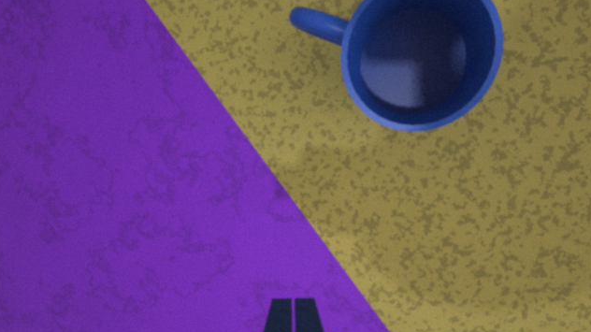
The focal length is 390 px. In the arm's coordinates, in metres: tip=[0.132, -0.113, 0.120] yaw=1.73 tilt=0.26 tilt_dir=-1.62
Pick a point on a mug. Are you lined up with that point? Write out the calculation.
Mug: pixel (415, 48)
Where the gripper would land: (353, 178)
Gap right in the image ≈ 0.035 m
Gap up in the image ≈ 0.085 m
Image right, in the arm's axes = (cos(yaw), sin(yaw)) = (cos(1.73), sin(1.73)) = (-0.159, 0.987)
Image up, in the arm's axes = (-sin(yaw), cos(yaw)) = (-0.987, -0.159)
Move = gap right * image right + gap up * image up = 0.035 * (-0.159, 0.987) + 0.085 * (-0.987, -0.159) = (-0.089, 0.021) m
Target = tip + move = (0.132, -0.113) + (-0.089, 0.021) = (0.043, -0.092) m
Length of the move = sqrt((-0.089)^2 + 0.021^2) = 0.091 m
Lined up (within 0.02 m)? 0.091 >= 0.02, so no
